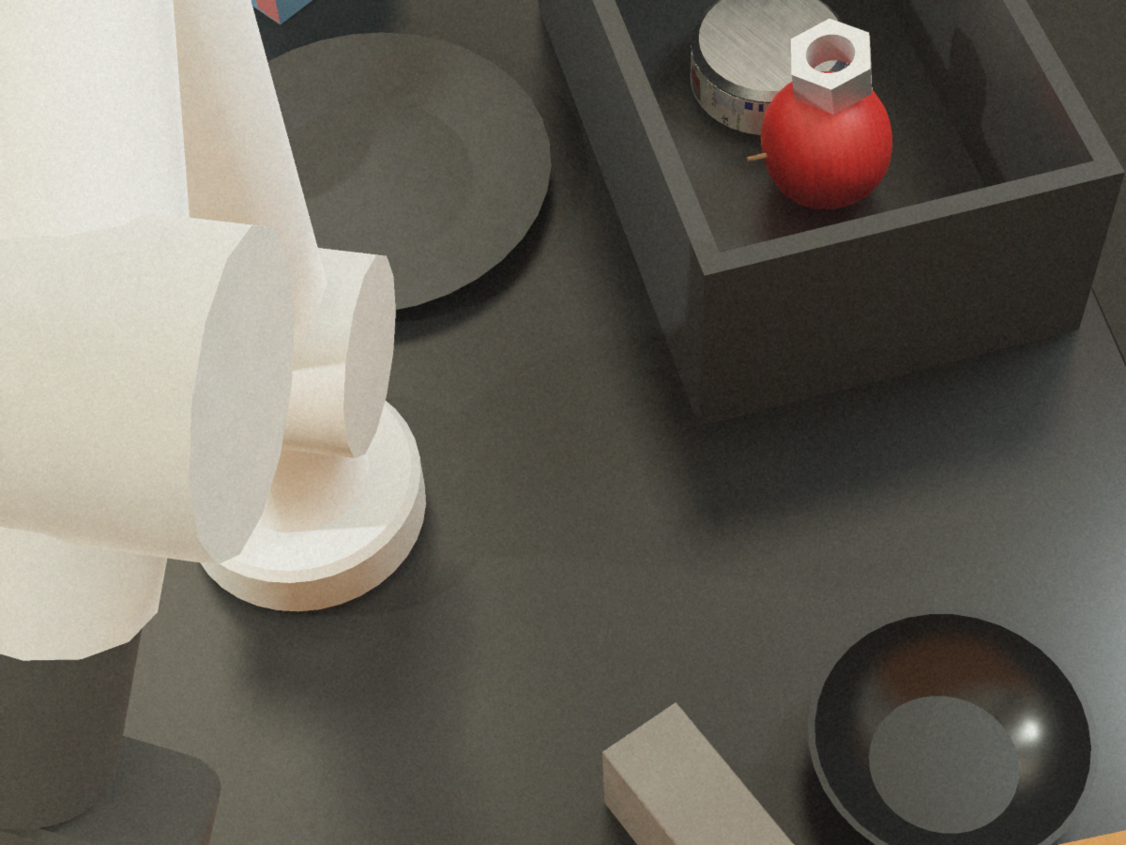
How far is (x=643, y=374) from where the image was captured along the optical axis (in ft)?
3.344

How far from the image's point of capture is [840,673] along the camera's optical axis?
2.931ft

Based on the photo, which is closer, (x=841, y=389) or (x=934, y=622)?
(x=934, y=622)

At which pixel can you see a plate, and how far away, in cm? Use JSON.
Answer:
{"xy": [413, 155], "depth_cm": 110.0}

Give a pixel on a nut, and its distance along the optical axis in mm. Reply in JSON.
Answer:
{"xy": [834, 84], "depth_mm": 997}

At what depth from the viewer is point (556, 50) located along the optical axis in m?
1.138

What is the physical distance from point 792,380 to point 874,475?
6.0 cm

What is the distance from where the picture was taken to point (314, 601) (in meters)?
0.940

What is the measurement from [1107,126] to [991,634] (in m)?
1.188

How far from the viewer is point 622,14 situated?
115.4 cm

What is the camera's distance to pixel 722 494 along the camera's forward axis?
3.210 ft

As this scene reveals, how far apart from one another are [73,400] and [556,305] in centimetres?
58.0

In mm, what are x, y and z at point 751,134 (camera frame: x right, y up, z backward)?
(101, 154, -1095)

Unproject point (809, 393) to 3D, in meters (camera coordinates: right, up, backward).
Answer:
(0.121, 0.014, -1.004)

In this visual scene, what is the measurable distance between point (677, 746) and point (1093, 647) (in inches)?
8.32

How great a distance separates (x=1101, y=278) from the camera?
187.2 cm

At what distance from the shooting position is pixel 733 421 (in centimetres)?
100.2

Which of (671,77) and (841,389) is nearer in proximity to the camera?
(841,389)

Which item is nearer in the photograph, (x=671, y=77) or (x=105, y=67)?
(x=105, y=67)
